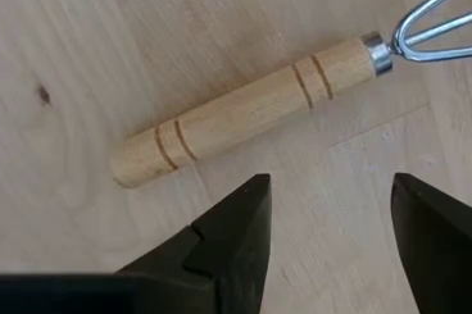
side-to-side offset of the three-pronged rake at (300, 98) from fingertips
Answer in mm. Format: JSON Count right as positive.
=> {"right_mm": -7}
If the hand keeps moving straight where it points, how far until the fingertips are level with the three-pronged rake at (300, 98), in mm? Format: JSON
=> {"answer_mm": 29}
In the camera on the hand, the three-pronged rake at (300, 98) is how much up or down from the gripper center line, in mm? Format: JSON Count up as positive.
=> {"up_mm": 16}
